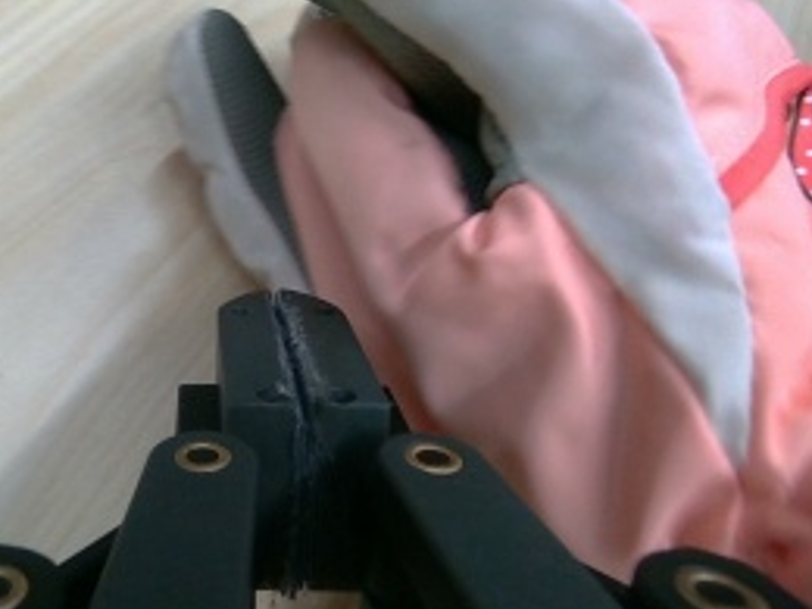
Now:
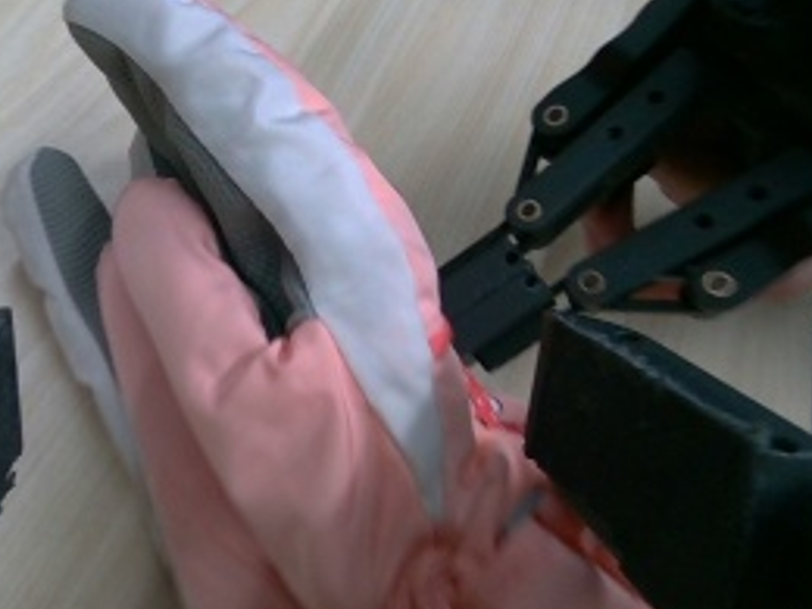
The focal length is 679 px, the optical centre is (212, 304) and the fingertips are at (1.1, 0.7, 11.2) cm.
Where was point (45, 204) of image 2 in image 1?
[215, 68]
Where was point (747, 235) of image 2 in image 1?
out of view
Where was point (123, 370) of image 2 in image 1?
[311, 251]
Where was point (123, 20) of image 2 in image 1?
out of view
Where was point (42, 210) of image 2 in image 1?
[212, 74]
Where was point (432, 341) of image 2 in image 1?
[726, 177]
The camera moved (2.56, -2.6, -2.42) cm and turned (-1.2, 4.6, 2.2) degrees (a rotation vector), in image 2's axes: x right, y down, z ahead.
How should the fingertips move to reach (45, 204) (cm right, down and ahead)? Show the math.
In image 1: (215, 68)
Lens distortion: small
Without the rotation = (215, 68) rotated by (1.2, -4.6, -2.2) degrees = (151, 52)
Shift in y = 52 − 204 = -152 px
Pixels from centre = 52 − 304 = -252 px
Depth = (focal length × move down − pixels from centre × move ahead) / shift = (679 × (-2.6) − (-252) × (-2.42)) / (-152) = (-1765.4 − 609.84) / (-152) = -2375.24 / (-152) = 15.6 cm
Right of the camera = (x − centre x) × depth / focal length = (45 − 212) × 15.6 / 679 = -3.8 cm
Down from the camera = (y − centre y) × depth / focal length = (204 − 304) × 15.6 / 679 = -2.3 cm
From the fingertips = (right, down, depth) − fingertips = (-3.8, -2.3, 15.6) − (1.1, 0.7, 11.2) = (-4.9, -3.0, 4.4) cm
Between the fingers? no
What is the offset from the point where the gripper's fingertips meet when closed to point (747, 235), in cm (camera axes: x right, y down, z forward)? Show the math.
In image 1: out of view, so can't triangulate
Estimated depth ≈ 13.5 cm
Right of the camera ≈ 10.8 cm
Down from the camera ≈ -1.4 cm
From the fingertips = (right, down, depth) − fingertips = (10.8, -1.4, 13.5) − (1.1, 0.7, 11.2) = (9.7, -2.1, 2.3) cm
Between the fingers? no
